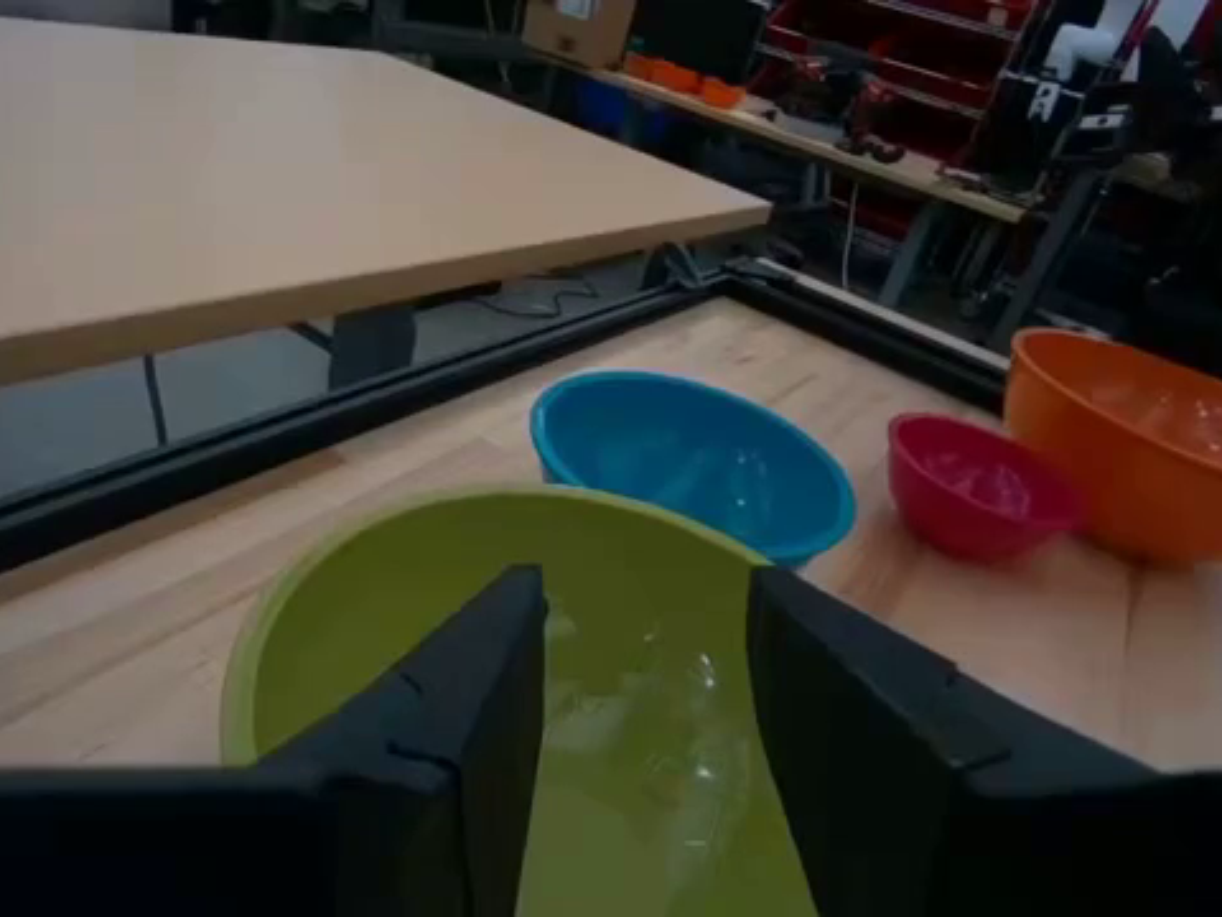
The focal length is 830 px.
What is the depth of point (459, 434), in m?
0.473
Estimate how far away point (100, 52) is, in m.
0.858
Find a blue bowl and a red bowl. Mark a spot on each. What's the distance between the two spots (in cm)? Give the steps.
Blue bowl: at (653, 436), depth: about 43.6 cm
Red bowl: at (953, 510), depth: about 45.7 cm
Difference across the image: about 17.4 cm
Depth difference = 45.7 - 43.6 = 2.1 cm
Distance = sqrt(difference across the image^2 + depth difference^2) = sqrt(17.4^2 + 2.1^2) = 17.5 cm
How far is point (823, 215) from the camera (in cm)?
364.6
